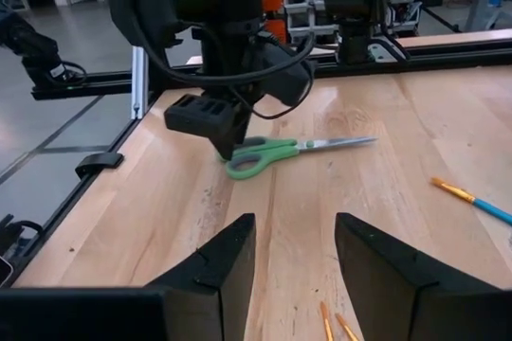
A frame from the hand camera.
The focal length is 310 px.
### which way to slide the grey blade at (317, 145) so it lines up with the gripper, left or right in the photo? Return JSON.
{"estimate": "left"}

### left or right: gripper position relative to the scissors at (260, 151) in the image? Return JSON.
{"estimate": "right"}

